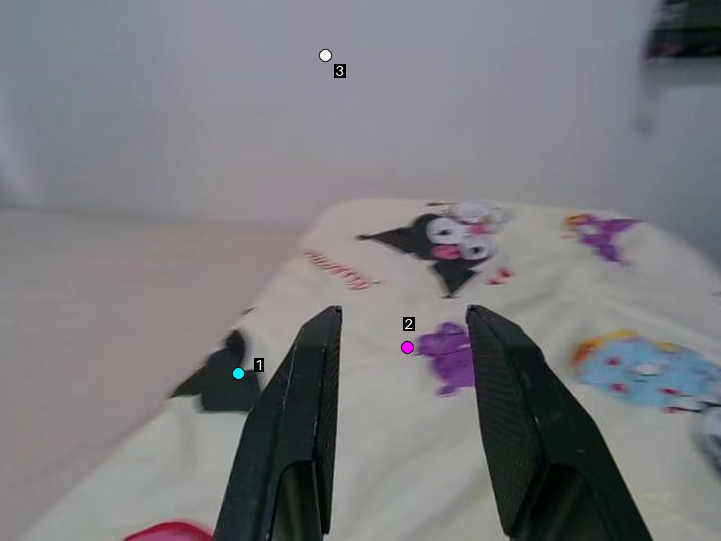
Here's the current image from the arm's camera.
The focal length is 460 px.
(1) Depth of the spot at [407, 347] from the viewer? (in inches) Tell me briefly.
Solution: The depth is 19.1 inches.
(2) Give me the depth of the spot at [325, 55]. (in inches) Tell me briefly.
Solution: Roughly 32.6 inches from the viewpoint.
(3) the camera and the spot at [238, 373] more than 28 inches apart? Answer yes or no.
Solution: no
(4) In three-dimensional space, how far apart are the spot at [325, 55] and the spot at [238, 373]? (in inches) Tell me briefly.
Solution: Roughly 24.4 inches in a straight line.
